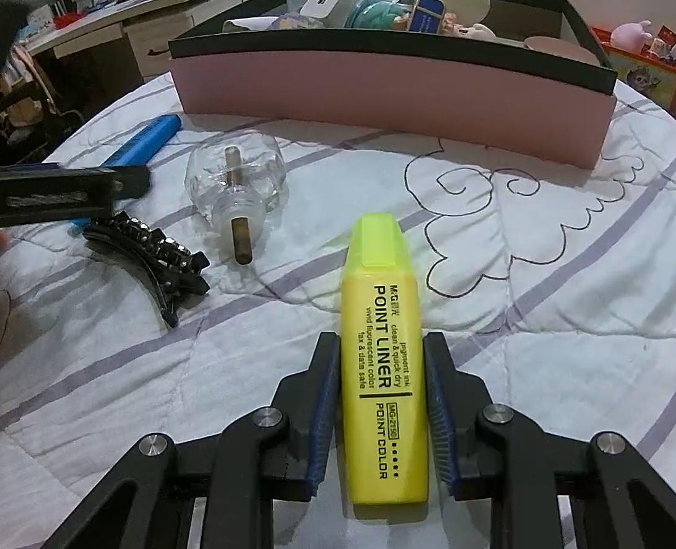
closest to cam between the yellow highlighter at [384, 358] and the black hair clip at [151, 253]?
The yellow highlighter

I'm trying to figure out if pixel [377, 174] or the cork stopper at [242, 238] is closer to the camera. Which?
The cork stopper at [242, 238]

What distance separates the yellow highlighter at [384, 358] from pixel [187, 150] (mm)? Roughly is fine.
179 millimeters

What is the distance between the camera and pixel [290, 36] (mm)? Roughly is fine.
180 millimeters

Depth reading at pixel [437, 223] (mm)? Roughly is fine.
152 millimeters

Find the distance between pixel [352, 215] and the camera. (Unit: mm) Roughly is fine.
160 millimeters

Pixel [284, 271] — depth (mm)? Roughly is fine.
145 millimeters

